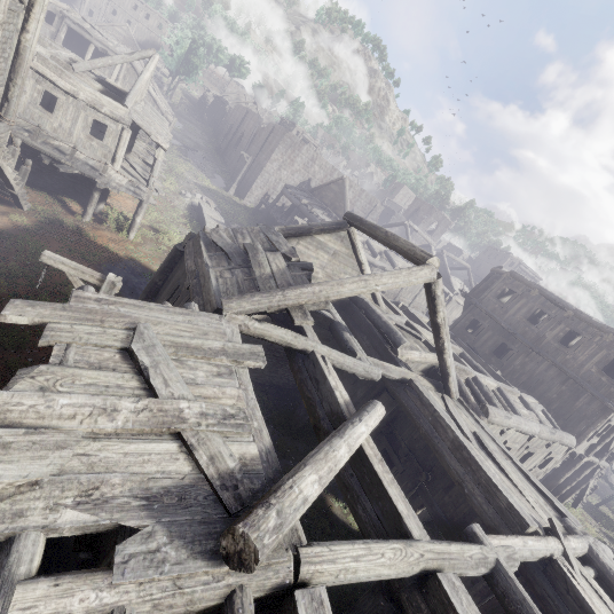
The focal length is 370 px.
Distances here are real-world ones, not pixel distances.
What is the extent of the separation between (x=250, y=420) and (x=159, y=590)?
7.07 ft

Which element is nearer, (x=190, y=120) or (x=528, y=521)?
(x=528, y=521)

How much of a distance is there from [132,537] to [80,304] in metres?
3.87

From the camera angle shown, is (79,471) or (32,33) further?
(32,33)

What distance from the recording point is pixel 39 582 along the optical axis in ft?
9.20

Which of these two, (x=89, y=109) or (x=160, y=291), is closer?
(x=160, y=291)

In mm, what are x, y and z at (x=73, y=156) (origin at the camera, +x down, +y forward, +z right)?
(-7187, 16842, -11128)

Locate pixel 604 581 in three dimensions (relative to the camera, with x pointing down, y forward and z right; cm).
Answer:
(588, 826, 635)

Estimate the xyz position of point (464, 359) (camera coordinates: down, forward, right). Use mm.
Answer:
(2402, 17410, 7252)

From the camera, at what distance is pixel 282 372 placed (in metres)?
16.2

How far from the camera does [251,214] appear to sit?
3846 centimetres

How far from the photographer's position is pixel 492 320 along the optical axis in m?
24.0

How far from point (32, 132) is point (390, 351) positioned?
18770mm

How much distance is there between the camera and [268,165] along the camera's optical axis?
40.3 meters

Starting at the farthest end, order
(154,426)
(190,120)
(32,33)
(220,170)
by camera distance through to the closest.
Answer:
(190,120)
(220,170)
(32,33)
(154,426)

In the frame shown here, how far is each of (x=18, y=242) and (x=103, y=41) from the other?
2679 cm

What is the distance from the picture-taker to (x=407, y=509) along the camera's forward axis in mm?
5827

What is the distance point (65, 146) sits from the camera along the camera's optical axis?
17765 mm

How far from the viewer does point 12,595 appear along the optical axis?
2696 mm

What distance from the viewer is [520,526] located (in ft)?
25.9

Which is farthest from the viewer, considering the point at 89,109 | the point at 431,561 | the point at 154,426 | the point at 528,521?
the point at 89,109

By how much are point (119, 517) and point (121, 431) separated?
3.21 feet

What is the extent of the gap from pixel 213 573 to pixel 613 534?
1470 inches
